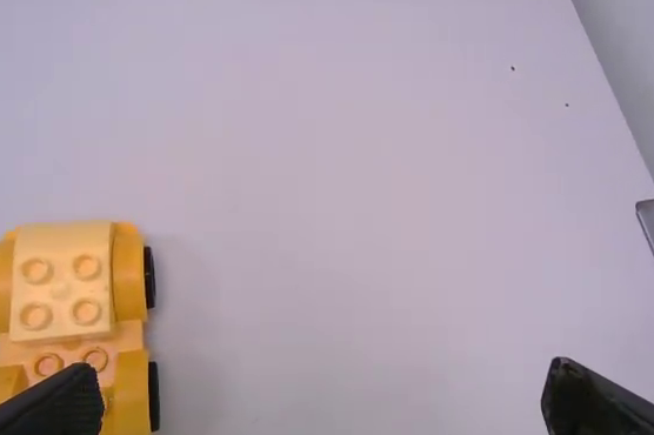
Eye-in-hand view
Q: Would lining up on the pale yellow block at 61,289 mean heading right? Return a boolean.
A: false
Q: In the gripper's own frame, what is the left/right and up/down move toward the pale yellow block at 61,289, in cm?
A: left by 9.2 centimeters / down by 2.2 centimeters
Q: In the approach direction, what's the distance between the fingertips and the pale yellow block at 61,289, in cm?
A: 6.5 centimeters
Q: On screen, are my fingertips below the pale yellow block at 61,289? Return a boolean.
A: true
